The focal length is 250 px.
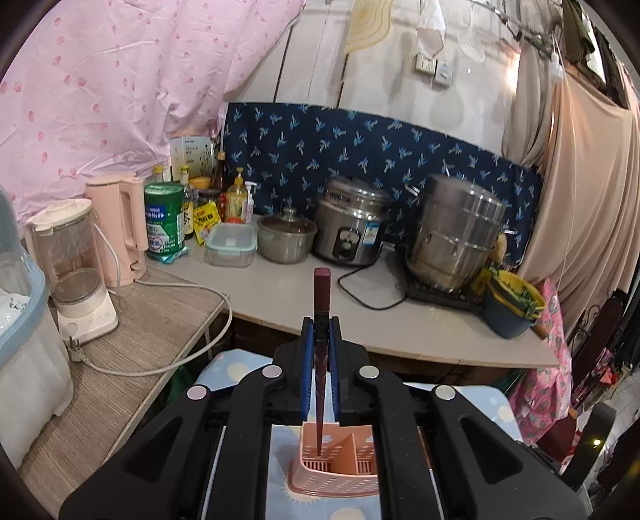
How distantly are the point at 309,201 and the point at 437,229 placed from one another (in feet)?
1.871

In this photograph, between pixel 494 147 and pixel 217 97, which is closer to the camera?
pixel 217 97

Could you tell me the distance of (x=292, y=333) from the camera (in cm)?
51.1

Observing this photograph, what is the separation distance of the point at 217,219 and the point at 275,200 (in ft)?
1.140

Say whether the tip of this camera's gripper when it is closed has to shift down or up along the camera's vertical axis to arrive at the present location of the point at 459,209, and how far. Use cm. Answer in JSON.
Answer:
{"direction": "up", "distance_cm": 17.0}

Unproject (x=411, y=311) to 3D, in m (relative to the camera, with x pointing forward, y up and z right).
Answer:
(0.645, -0.147, 0.254)

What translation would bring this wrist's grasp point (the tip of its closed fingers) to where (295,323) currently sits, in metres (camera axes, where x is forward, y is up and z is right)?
(0.394, -0.104, -0.056)

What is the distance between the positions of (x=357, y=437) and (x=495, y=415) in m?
0.389

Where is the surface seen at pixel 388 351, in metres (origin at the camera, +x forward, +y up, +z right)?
(0.502, -0.204, 0.150)

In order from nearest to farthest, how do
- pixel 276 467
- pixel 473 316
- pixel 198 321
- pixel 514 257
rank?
pixel 276 467 → pixel 198 321 → pixel 473 316 → pixel 514 257

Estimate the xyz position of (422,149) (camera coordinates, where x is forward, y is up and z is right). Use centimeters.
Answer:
(83.7, 43.1, 39.9)

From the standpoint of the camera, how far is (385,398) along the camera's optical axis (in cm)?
6.3

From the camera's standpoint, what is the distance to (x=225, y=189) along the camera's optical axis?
86.9cm

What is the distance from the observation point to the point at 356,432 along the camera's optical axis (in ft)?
0.761

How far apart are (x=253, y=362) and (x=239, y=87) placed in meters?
1.084

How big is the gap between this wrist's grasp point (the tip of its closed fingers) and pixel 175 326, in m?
0.389

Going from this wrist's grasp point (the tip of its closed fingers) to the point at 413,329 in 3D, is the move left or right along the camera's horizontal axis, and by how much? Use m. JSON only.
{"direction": "right", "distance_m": 0.236}

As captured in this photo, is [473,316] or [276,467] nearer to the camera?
[276,467]

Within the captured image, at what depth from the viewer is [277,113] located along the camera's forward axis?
869mm

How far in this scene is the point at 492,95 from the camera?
0.759m

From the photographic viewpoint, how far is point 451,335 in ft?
1.884

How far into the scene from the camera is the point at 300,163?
95.8 cm

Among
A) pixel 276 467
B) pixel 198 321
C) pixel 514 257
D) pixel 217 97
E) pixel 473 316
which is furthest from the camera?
pixel 514 257

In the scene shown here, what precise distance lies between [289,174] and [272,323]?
0.697 metres

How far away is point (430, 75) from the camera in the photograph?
2.560 feet

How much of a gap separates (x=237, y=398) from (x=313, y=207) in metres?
1.003
